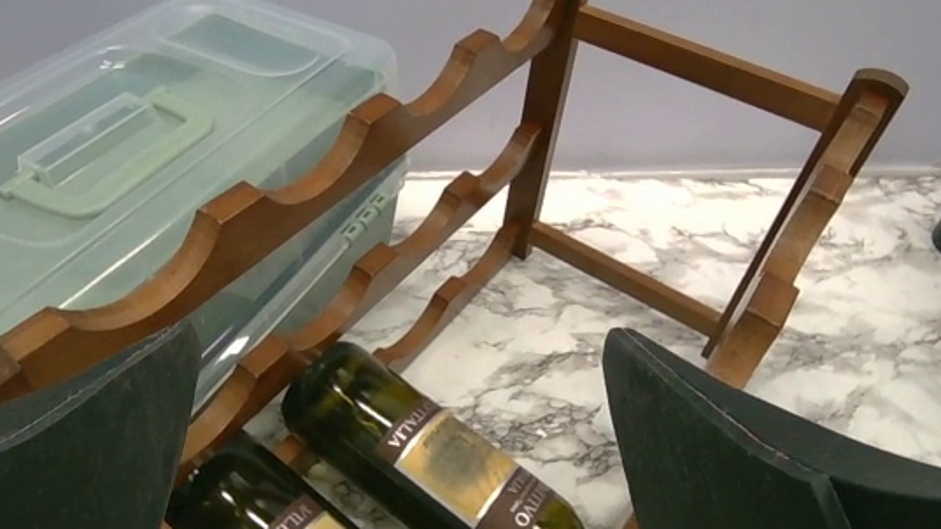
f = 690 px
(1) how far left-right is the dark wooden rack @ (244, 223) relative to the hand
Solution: Left: 2.9 inches
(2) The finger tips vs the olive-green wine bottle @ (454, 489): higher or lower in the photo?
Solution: Higher
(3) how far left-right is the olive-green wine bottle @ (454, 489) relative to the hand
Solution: Right: 0.8 inches
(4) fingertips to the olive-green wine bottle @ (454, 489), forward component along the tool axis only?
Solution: 2.8 inches
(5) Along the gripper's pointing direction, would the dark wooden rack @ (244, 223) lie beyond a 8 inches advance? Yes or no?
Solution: No
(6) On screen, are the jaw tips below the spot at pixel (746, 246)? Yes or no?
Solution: Yes
